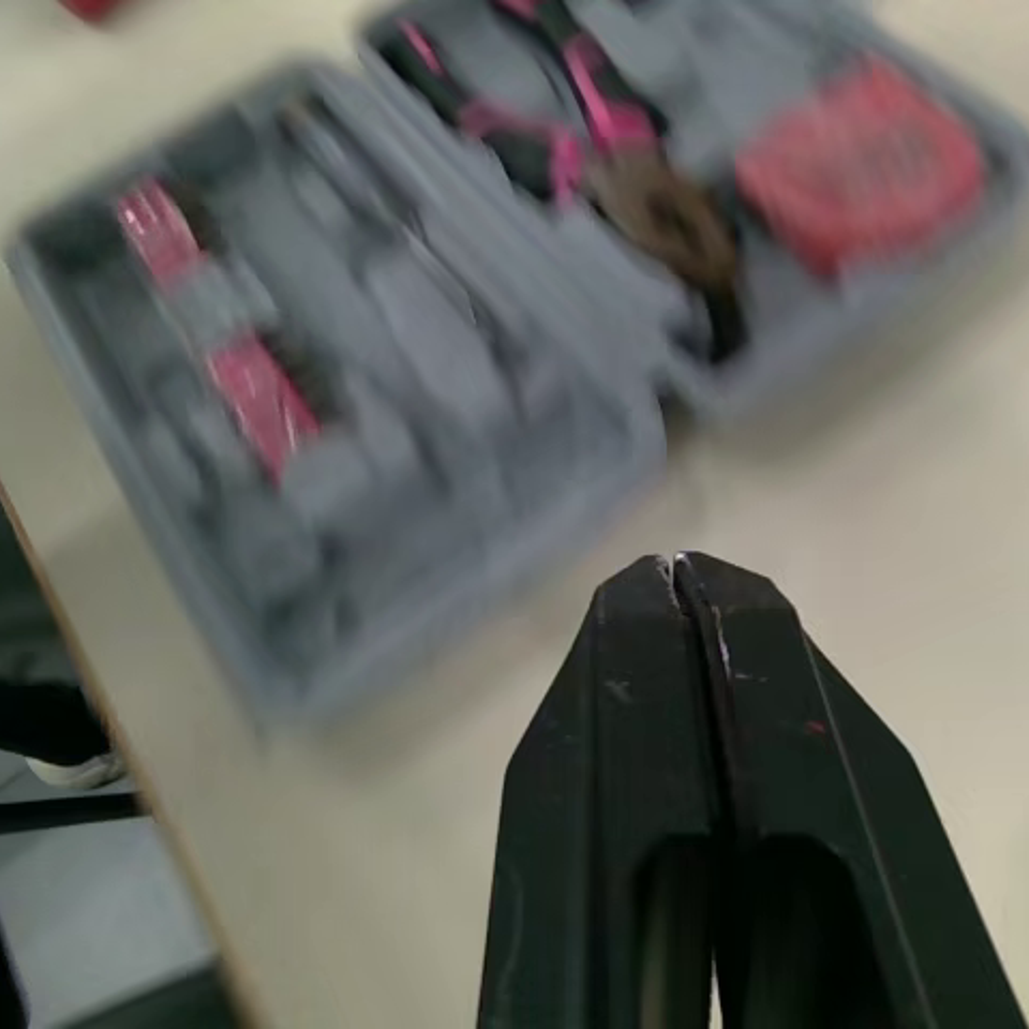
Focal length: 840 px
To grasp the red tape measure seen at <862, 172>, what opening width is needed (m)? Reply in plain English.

Something like 0.058 m.

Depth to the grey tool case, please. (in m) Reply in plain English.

Roughly 0.223 m.

